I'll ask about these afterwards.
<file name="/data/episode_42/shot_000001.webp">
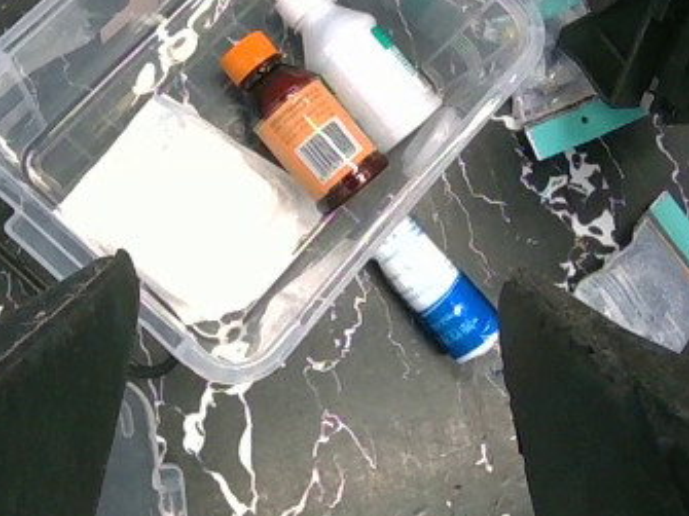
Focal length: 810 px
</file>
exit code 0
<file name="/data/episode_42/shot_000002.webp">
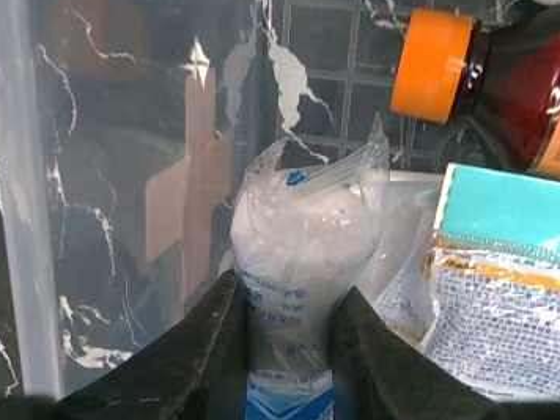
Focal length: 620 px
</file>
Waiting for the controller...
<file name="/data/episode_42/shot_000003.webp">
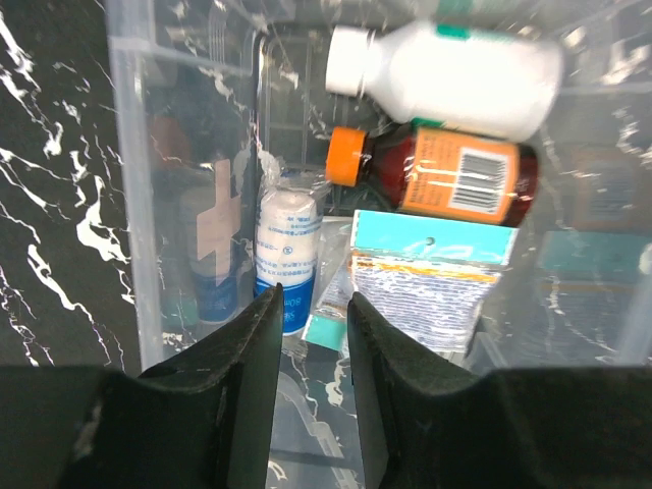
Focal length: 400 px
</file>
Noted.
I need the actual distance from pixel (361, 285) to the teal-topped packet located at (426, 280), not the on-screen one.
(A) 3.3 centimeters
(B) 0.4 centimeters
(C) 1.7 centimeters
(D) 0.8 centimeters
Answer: (A) 3.3 centimeters
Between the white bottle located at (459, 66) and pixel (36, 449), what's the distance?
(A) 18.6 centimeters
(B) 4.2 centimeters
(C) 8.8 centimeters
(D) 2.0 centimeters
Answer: (A) 18.6 centimeters
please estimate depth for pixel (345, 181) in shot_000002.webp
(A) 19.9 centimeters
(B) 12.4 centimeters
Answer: (B) 12.4 centimeters
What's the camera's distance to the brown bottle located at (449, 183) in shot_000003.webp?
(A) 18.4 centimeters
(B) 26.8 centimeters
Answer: (A) 18.4 centimeters
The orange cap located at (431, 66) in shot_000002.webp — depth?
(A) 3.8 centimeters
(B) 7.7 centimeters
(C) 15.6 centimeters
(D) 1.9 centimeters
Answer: (C) 15.6 centimeters
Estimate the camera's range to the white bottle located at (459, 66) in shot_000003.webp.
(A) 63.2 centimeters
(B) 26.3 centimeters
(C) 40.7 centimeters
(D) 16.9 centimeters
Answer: (D) 16.9 centimeters
